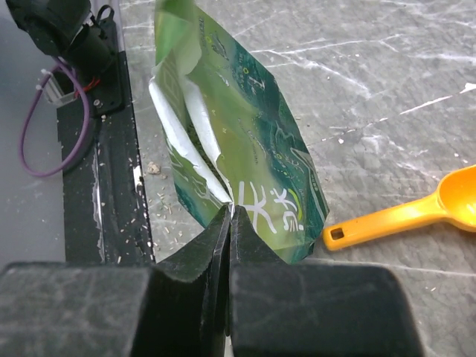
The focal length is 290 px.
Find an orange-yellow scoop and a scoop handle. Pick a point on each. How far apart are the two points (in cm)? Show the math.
Orange-yellow scoop: at (451, 204), depth ≈ 26.8 cm
Scoop handle: at (422, 212), depth ≈ 26.7 cm
Difference in the image plane ≈ 2.9 cm
Depth difference = 26.8 − 26.7 = 0.1 cm
Total distance = √(difference in the image plane² + depth difference²) = √(2.9² + 0.1²) = 2.9 cm
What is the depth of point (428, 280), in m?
0.281
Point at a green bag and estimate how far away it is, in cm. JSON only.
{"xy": [239, 152], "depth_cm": 17.0}
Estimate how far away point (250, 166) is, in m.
0.176
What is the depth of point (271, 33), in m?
0.429
